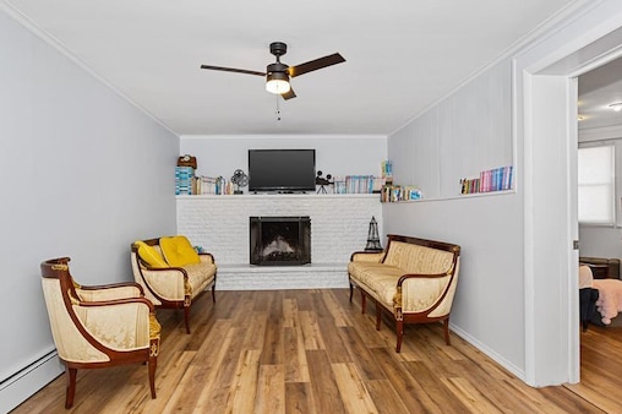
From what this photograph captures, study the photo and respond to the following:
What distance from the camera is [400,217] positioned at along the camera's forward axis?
227 inches

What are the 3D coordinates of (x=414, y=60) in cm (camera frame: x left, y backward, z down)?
(-88, -336, -125)

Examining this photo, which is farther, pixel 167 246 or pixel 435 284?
pixel 167 246

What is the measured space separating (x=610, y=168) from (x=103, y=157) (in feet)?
23.6

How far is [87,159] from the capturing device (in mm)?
3366

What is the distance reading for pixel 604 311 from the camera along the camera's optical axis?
3.99 meters

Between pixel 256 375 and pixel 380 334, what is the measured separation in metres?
1.50

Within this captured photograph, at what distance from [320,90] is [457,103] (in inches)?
56.8

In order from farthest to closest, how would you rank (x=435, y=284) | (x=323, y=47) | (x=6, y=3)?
(x=435, y=284), (x=323, y=47), (x=6, y=3)

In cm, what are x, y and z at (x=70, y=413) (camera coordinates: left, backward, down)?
(153, -236, 131)

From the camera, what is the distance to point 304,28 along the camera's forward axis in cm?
270

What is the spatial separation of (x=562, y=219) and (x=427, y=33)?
1.69m

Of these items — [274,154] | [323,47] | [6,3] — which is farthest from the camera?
[274,154]

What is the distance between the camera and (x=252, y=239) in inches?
254

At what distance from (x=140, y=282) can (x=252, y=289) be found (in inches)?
93.7

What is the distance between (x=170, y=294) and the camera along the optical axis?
3985mm

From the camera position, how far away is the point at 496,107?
338 cm

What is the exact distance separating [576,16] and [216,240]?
5435mm

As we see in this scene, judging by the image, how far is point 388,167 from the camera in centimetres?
666

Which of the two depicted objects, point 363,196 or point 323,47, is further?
point 363,196

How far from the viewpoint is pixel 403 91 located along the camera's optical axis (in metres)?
4.25

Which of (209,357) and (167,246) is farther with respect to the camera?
(167,246)

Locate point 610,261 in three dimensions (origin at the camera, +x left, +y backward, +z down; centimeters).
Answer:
(-451, -606, 83)
